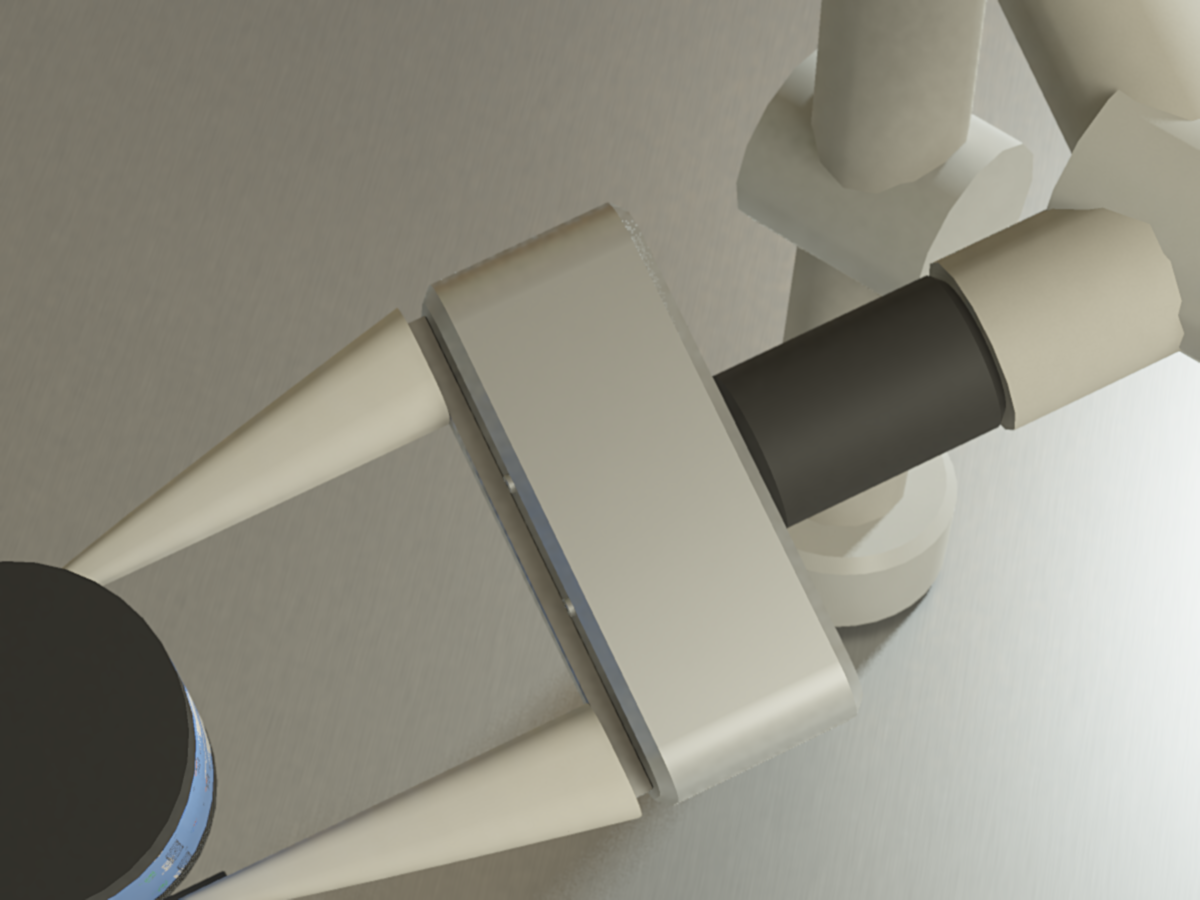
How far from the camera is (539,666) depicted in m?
1.360

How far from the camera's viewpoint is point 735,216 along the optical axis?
150.1cm

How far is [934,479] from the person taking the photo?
4.522 ft

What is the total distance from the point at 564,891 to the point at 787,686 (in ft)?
0.975

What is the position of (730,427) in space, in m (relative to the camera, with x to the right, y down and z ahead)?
(0.032, -0.006, 1.031)

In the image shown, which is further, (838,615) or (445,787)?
(838,615)

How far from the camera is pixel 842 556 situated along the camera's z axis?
4.441 ft

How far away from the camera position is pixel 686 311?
1.469 m

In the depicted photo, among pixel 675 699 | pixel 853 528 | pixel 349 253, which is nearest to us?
pixel 675 699

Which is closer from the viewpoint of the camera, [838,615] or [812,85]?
[812,85]

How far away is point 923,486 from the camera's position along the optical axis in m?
1.376

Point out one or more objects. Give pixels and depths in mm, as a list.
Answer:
- bottle (94, 747): 884 mm

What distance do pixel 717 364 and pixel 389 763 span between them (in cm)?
20.9

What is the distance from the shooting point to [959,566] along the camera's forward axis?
1.400 meters

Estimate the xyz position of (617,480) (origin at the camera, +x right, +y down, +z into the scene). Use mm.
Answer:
(4, 8, 1026)

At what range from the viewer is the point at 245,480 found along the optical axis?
3.392ft

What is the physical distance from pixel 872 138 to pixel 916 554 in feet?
0.613

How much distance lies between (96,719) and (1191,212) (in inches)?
12.60
